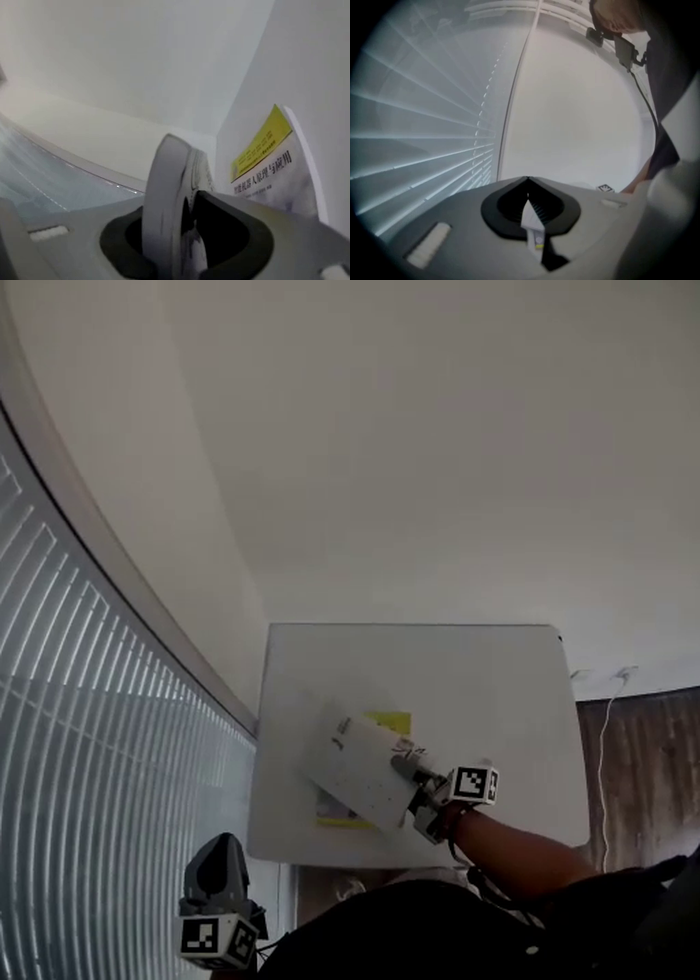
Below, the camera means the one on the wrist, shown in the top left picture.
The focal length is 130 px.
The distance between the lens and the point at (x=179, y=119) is 510 millimeters.
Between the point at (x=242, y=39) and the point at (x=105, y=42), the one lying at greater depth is the point at (x=105, y=42).
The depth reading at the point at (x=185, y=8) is 221 millimeters.
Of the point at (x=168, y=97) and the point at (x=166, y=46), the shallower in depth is the point at (x=166, y=46).
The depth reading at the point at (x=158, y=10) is 236 millimeters.
